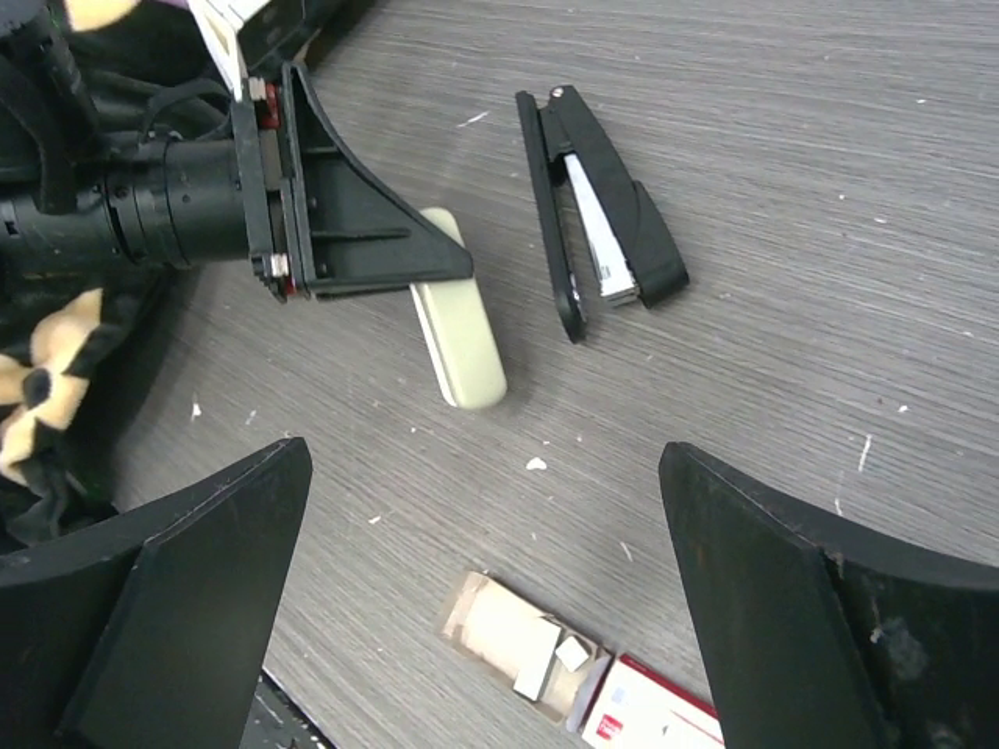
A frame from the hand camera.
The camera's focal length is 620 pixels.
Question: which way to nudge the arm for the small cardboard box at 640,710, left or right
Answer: right

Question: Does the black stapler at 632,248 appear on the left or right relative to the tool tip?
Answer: right

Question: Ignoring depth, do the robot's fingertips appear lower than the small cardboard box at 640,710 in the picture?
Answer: no

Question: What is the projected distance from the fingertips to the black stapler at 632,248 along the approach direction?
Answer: 167 mm

